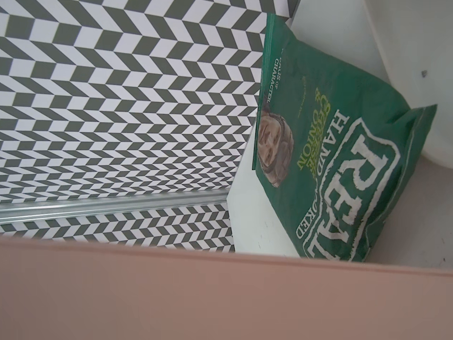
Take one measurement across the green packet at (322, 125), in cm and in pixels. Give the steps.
Real size ≈ 16.8 cm
Edge pixels: (275, 211), (355, 67)
Size in pixels = √((355 − 275)² + (211 − 67)²) = 165 px
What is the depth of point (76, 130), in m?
0.387
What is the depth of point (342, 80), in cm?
18.0
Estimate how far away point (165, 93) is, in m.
0.359
